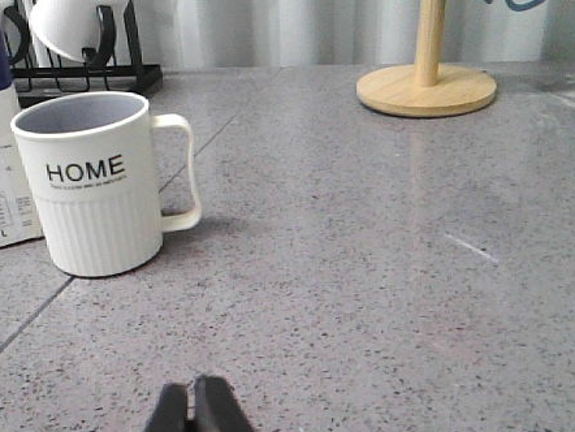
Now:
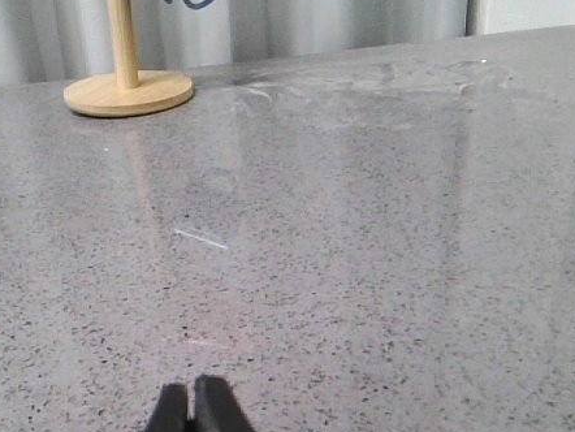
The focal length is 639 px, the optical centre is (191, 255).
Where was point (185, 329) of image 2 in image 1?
[478, 379]
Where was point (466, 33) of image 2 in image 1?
out of view
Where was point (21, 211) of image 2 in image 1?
[314, 213]
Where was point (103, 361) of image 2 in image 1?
[396, 392]
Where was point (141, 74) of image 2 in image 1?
[440, 71]
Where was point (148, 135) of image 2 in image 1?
[443, 144]
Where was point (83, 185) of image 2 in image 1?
[374, 193]
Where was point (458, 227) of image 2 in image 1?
out of view
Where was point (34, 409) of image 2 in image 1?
[333, 422]
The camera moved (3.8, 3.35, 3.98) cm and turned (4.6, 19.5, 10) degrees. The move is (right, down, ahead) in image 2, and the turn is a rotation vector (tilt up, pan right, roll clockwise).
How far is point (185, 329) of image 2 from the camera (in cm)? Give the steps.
Match in image 1: (478, 379)
Lens distortion: small
Corrected for the turn = (478, 379) rotated by (-4.6, -19.5, -10) degrees = (266, 389)
Disparity in x = 266 - 185 = 81 px
Pixels from centre = 266 - 191 = 75 px
Depth = (focal length * move right - pixels from centre * move ahead) / disparity = (639 * 3.8 - 75 * 3.98) / 81 = (2428.2 - 298.5) / 81 = 2129.7 / 81 = 26.3 cm
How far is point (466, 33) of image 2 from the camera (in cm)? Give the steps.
Match in image 1: out of view, so can't triangulate
Estimated depth ~ 75.8 cm
